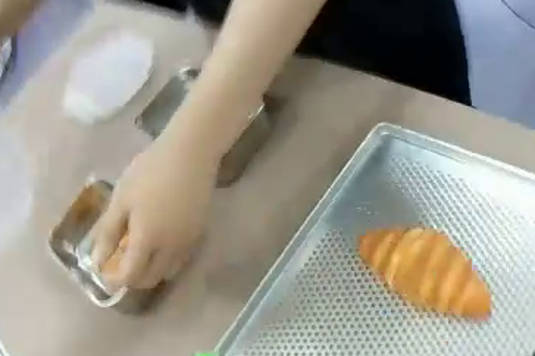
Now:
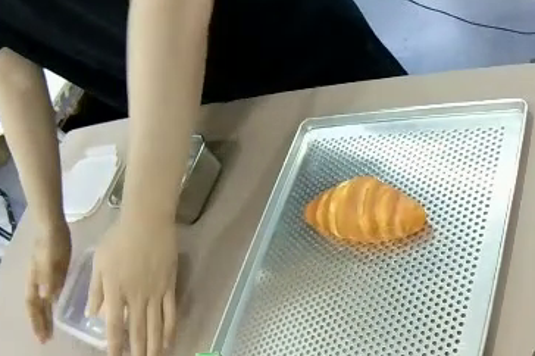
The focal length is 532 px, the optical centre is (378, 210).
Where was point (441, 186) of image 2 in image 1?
[513, 270]
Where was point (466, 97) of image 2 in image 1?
out of view
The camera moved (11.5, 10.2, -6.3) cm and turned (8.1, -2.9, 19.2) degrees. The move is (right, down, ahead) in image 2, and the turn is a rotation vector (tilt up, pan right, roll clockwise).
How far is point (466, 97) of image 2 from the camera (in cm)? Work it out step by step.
Same point in image 1: out of view, so can't triangulate
Estimated depth ≈ 60.3 cm
